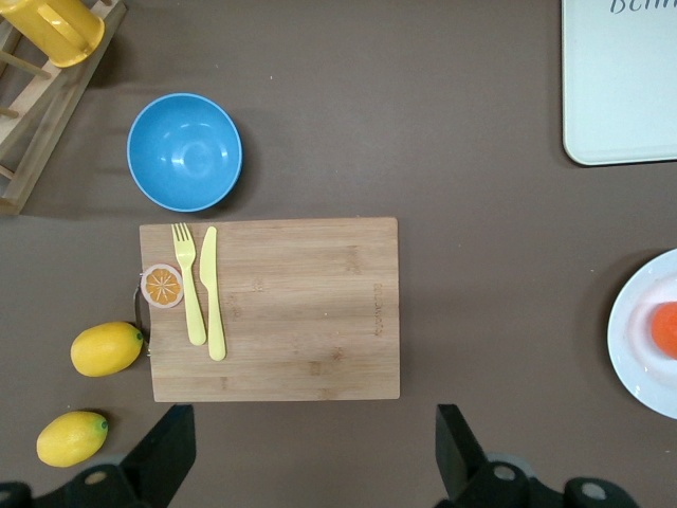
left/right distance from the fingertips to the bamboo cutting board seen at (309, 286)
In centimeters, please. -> left: 3.2 centimeters
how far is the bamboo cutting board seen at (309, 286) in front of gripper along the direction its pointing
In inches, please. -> 14.3 inches
